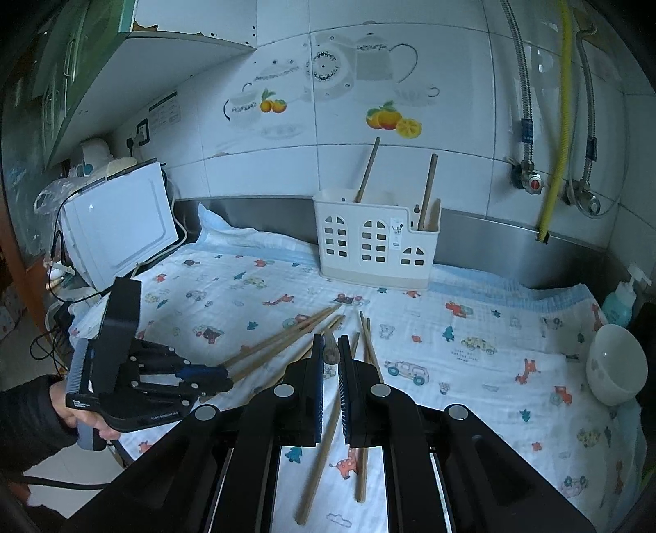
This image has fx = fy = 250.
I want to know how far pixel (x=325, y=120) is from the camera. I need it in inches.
16.0 inches
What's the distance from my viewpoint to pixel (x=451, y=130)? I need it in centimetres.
33.5 centimetres
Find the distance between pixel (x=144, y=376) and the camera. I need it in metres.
0.202 metres
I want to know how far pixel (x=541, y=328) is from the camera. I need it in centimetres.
28.5 centimetres
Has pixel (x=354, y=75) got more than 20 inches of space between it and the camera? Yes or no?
no
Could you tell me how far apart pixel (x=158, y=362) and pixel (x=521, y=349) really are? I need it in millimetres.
450 millimetres
